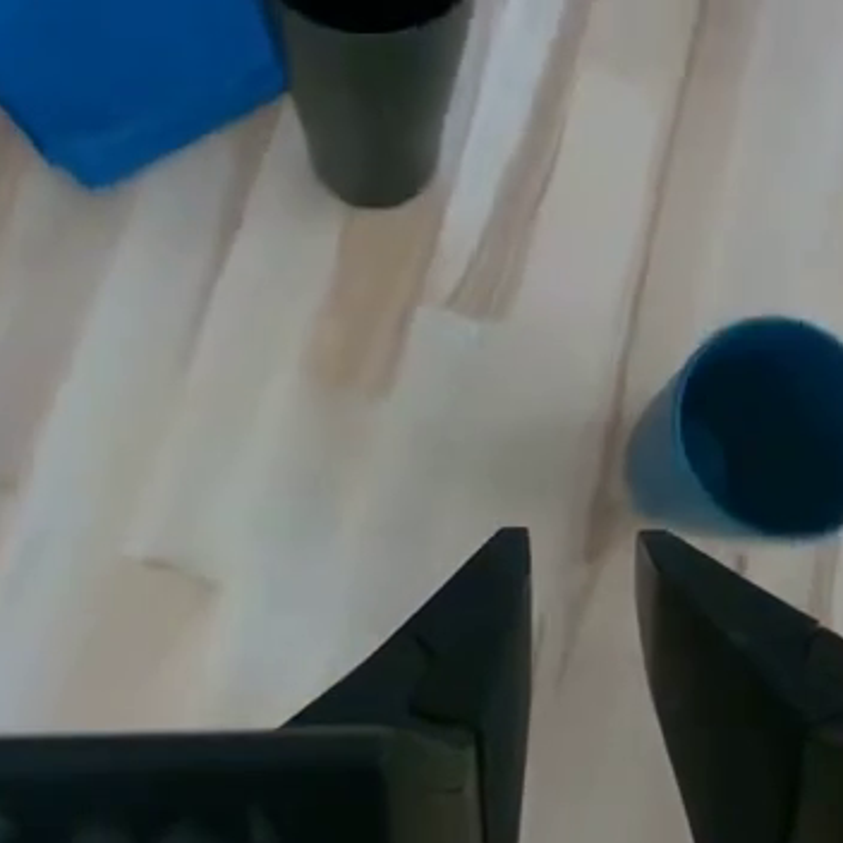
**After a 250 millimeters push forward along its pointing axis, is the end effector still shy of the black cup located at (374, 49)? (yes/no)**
No.

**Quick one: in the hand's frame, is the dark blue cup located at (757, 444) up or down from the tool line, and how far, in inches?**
Down by 2.8 inches.

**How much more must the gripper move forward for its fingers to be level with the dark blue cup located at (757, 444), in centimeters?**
Approximately 22.3 centimeters.

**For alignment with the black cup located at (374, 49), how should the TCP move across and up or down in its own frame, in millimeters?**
Left by 58 millimeters and up by 81 millimeters.

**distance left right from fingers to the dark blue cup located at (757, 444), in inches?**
Right by 3.6 inches.

